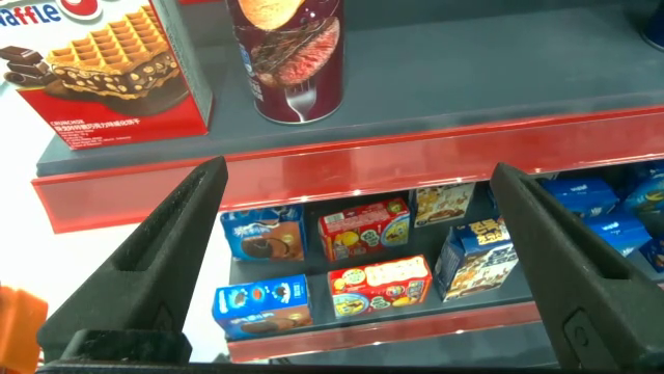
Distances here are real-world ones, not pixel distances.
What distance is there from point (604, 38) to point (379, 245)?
36.7cm

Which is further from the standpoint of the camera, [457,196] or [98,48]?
[457,196]

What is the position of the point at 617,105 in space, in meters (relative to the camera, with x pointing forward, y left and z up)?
(0.221, -0.188, 0.058)

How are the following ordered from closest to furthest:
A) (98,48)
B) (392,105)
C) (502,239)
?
1. (98,48)
2. (392,105)
3. (502,239)

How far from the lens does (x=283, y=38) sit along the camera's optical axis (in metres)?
0.17

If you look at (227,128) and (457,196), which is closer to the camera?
(227,128)

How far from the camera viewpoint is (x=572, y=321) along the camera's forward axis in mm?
83

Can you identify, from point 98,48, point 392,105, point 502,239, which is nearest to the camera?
point 98,48

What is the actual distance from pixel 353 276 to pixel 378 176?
264 mm

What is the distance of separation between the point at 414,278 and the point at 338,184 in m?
0.28

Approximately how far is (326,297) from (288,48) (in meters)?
0.40

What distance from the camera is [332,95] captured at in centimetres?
20.8

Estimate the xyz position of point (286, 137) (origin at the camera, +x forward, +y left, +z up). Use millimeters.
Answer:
(207, 27, 34)

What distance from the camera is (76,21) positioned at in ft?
0.49

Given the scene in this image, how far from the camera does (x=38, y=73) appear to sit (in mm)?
166

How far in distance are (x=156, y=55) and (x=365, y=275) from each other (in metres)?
0.36

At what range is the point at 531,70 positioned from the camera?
0.807ft

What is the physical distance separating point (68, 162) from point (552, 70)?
32.7 cm

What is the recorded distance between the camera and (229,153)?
207 millimetres

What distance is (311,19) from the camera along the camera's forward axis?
0.554 ft

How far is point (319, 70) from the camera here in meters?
0.19

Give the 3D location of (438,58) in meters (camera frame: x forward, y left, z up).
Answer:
(0.256, -0.081, 0.102)

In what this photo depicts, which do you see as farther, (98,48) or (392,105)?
(392,105)
